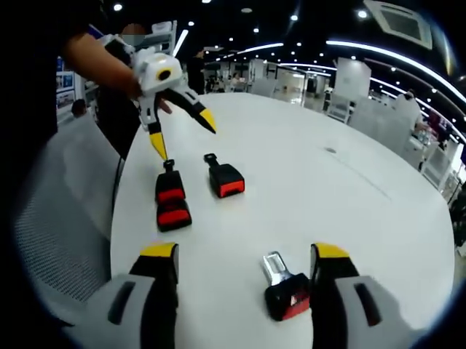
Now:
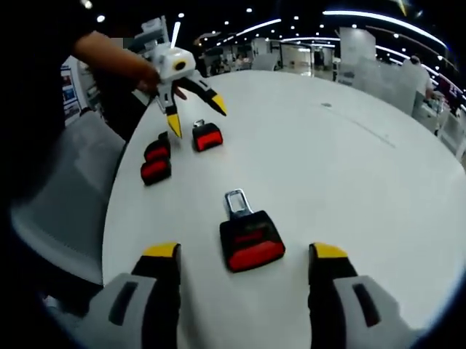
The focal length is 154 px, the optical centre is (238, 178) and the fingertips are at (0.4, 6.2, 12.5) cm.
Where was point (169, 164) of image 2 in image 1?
[188, 210]
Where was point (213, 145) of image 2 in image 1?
[234, 192]
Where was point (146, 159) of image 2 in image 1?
[159, 199]
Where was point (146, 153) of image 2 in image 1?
[158, 192]
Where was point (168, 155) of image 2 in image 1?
[184, 198]
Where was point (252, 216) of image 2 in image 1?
[293, 279]
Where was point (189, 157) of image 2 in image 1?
[208, 202]
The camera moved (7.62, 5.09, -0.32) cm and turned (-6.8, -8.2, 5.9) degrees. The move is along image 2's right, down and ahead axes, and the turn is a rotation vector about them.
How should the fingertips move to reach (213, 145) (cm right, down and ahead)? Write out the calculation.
In image 1: (234, 192)
Lens distortion: small
With the camera's turn undone = (234, 192) rotated by (6.8, 8.2, -5.9) degrees = (257, 173)
Shift in x = 257 − 213 = 44 px
Pixels from centre = 257 − 238 = 19 px
Depth = (focal length × move right − pixels from centre × move ahead) ÷ shift = (154 × 7.62 − 19 × (-0.32)) ÷ 44 = (1173.48 − (-6.08)) ÷ 44 = 1179.56 ÷ 44 = 26.8 cm
Right of the camera ≈ -4.4 cm
Down from the camera ≈ -6.0 cm
Offset = (right, down, depth) − fingertips = (-4.4, -6.0, 26.8) − (0.4, 6.2, 12.5) = (-4.8, -12.2, 14.3) cm
Between the fingers? no
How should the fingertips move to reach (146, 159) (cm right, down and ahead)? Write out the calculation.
In image 1: (159, 199)
Lens distortion: too large to triangulate
Depth by eye ≈ 24.5 cm
Right of the camera ≈ -16.8 cm
Down from the camera ≈ -3.5 cm
Offset = (right, down, depth) − fingertips = (-16.8, -3.5, 24.5) − (0.4, 6.2, 12.5) = (-17.2, -9.7, 12.0) cm
Between the fingers? no
